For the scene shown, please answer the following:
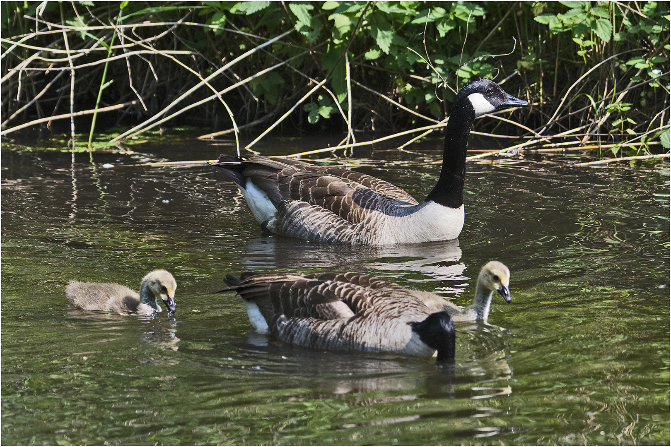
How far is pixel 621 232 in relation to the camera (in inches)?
679

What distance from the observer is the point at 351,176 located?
1880 centimetres

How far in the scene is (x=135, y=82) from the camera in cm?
3262

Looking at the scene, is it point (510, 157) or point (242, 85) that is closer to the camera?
point (510, 157)

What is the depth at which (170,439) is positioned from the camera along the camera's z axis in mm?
8719

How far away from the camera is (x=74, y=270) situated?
1501cm

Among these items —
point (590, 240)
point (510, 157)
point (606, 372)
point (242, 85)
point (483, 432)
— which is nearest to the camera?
point (483, 432)

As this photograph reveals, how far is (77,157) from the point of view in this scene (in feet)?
86.3

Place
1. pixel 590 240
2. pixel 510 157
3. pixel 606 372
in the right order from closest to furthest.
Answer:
pixel 606 372 → pixel 590 240 → pixel 510 157

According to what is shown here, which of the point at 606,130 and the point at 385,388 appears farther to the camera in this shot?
the point at 606,130

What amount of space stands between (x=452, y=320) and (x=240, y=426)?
2.78m

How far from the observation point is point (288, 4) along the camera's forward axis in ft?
88.1

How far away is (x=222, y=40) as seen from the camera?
3048 centimetres

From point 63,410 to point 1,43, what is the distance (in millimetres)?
21255

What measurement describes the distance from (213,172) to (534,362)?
1462 cm

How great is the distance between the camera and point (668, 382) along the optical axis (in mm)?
10086

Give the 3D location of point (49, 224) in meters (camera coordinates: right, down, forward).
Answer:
(-3.28, 0.01, 18.25)

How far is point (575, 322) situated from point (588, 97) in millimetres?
12036

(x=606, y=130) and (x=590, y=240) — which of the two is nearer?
(x=590, y=240)

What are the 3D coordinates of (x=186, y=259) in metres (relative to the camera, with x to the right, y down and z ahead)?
(-1.50, 0.36, 15.90)

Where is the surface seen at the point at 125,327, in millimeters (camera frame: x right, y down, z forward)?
(-1624, 802, 12266)

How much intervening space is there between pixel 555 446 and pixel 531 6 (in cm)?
1848

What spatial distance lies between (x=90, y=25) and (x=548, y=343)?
20.6 meters
